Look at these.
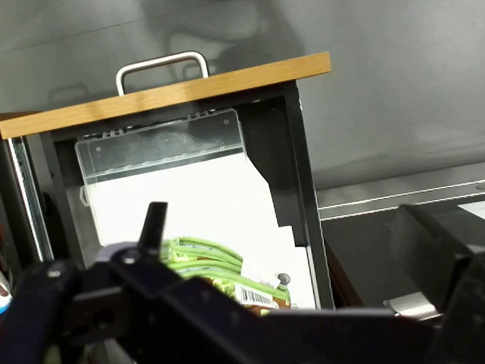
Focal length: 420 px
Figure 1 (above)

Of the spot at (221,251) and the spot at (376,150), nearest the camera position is the spot at (221,251).
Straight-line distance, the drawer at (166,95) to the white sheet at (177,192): 14.7 centimeters.
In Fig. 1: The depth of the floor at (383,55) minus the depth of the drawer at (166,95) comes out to 77.8 centimeters.
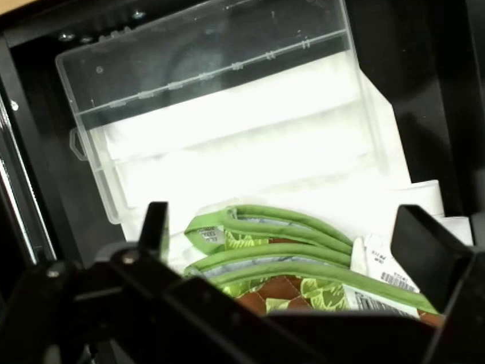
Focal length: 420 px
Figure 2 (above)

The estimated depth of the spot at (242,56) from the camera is 29.7 centimeters.
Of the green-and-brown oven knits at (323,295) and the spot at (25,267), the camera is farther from the spot at (25,267).
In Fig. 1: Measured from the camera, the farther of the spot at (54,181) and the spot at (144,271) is the spot at (54,181).
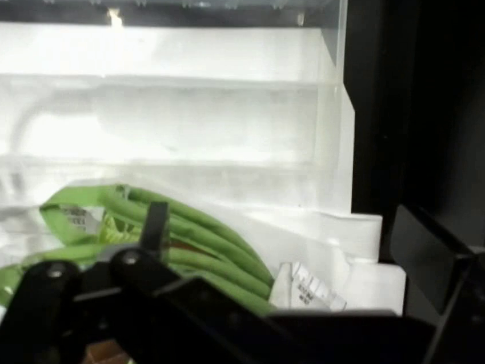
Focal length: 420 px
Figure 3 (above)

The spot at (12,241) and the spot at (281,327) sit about 18.6 centimeters from each other.
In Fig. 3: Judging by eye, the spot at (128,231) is 20.4 centimeters from the camera.
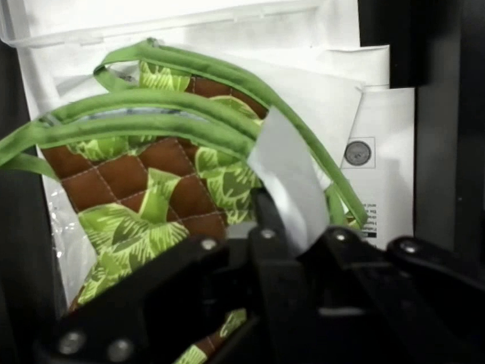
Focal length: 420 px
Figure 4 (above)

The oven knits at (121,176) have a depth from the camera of 18.6 centimeters.
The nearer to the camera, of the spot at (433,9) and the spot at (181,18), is the spot at (433,9).
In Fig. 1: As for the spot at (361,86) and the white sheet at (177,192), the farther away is the spot at (361,86).
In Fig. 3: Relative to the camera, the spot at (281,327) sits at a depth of 8.5 centimeters.
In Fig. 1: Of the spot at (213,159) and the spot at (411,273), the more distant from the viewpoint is the spot at (213,159).
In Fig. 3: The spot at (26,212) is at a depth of 21.8 centimeters.
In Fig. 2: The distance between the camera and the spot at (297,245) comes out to 29.2 centimeters.
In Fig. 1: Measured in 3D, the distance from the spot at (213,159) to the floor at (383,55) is 86.2 centimeters.
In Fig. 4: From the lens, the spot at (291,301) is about 9.2 centimeters away.
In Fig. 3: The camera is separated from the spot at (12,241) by 21.6 centimeters.
